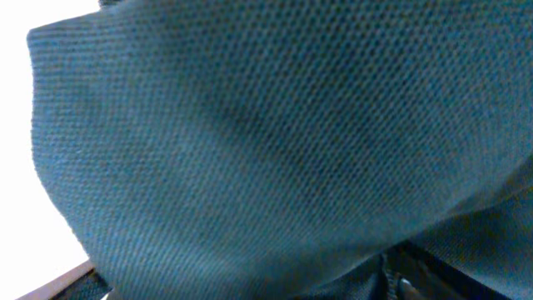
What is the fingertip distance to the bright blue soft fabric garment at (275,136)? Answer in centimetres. 4.9
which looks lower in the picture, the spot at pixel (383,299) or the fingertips the spot at pixel (383,299)
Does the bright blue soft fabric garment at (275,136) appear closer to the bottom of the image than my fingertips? no
